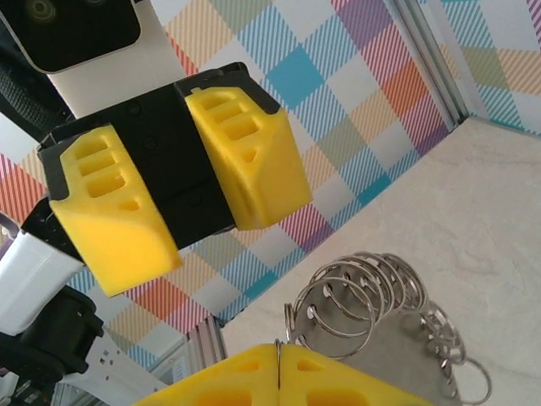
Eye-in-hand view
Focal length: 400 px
1. How far off is the spot at 163,85 from whoever took this picture?
approximately 16.7 centimeters
2. Measure how far the spot at 163,85 and the spot at 139,213 are from each other.
approximately 8.2 centimeters
3. Give me the range from the camera to the spot at 354,157.
approximately 87.7 centimeters
4. Tell me which of the spot at 139,213 and the spot at 481,153 is more distant from the lens.
the spot at 481,153
5. Is the spot at 58,376 set back farther from the camera than the spot at 186,8?
no
